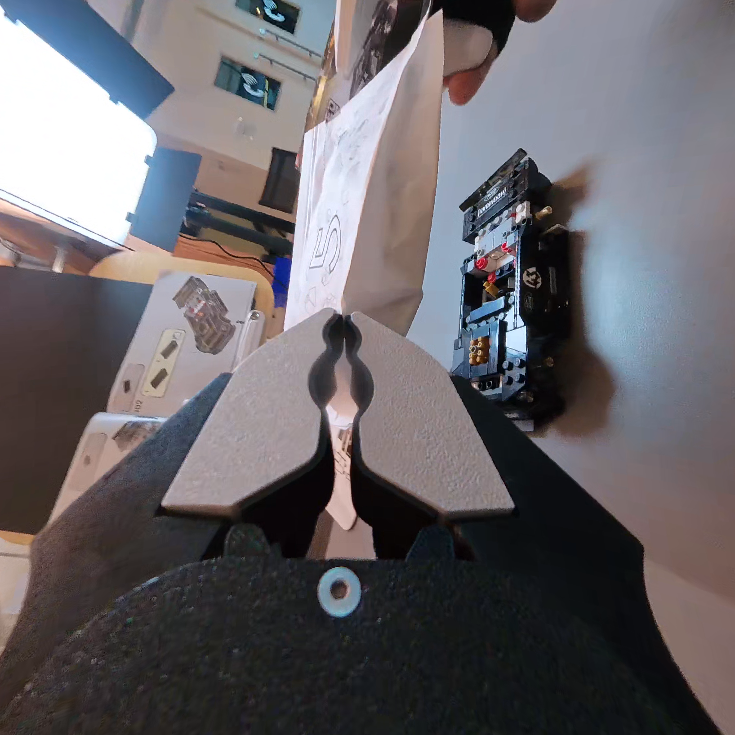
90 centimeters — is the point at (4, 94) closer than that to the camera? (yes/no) Yes
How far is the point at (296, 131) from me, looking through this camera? About 459.9 centimeters
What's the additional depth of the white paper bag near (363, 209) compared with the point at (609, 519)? About 5.8 centimeters
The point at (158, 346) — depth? About 40.8 centimeters
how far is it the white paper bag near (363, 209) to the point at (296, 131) About 555.5 centimeters
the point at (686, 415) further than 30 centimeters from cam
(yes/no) No
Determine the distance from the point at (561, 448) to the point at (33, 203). About 62.5 centimeters
